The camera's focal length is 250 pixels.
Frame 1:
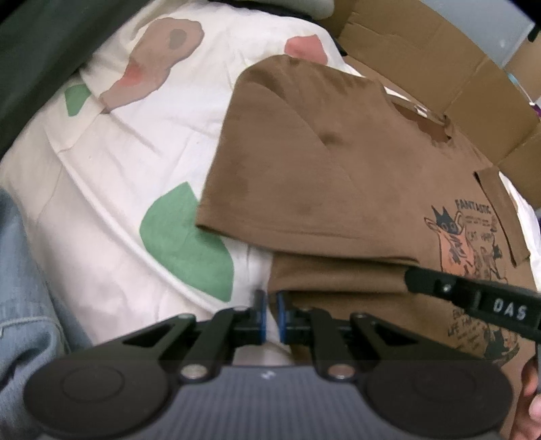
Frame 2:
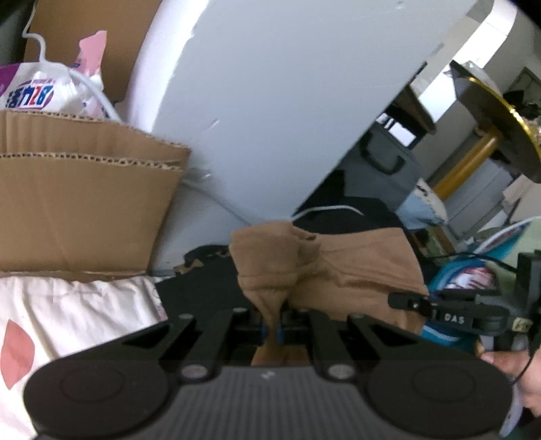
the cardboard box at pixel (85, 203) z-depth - 15 cm
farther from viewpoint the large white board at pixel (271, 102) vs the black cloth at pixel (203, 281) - the black cloth
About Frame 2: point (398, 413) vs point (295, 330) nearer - point (398, 413)
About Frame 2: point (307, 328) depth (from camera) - 9 cm
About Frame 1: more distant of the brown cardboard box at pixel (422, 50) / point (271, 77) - the brown cardboard box at pixel (422, 50)
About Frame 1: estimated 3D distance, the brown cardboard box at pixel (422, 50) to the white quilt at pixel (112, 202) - 59 cm
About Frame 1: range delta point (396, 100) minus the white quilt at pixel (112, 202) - 17 cm
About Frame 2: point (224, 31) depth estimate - 12 cm
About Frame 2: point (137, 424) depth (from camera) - 4 cm
